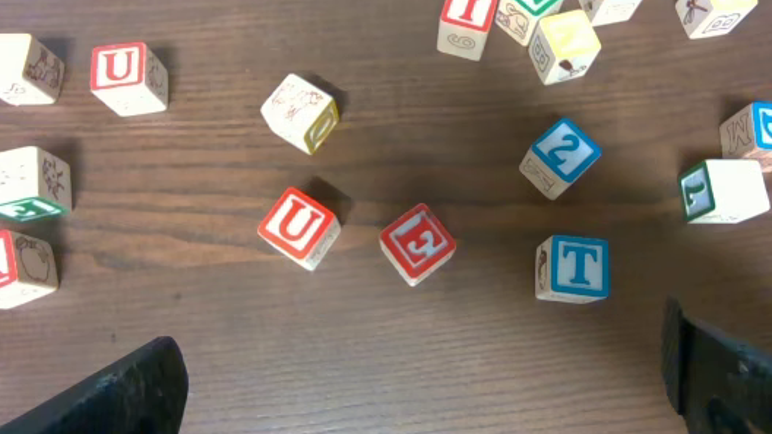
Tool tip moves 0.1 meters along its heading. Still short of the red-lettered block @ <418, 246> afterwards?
Yes.

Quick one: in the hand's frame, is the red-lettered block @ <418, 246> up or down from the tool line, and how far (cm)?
Down by 5.1 centimeters.

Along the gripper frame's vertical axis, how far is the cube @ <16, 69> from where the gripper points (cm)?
Up by 2.8 centimeters.

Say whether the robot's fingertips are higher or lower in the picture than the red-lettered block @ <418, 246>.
Lower.

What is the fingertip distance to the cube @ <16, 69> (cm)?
30.7 centimeters.

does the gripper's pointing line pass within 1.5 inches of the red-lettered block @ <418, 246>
No.

